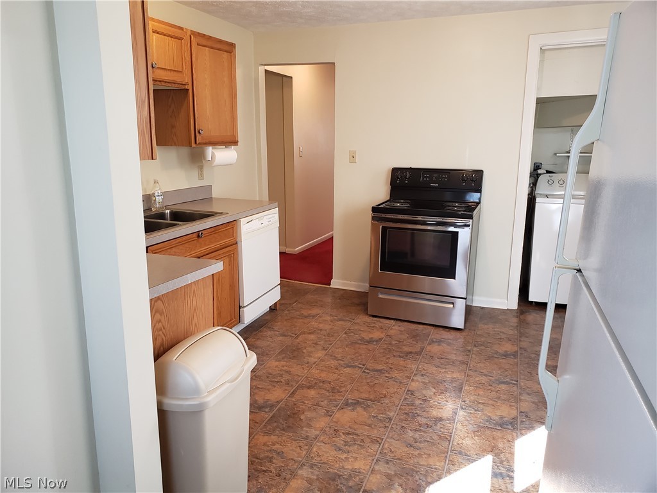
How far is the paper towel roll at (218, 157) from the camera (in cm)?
374.8
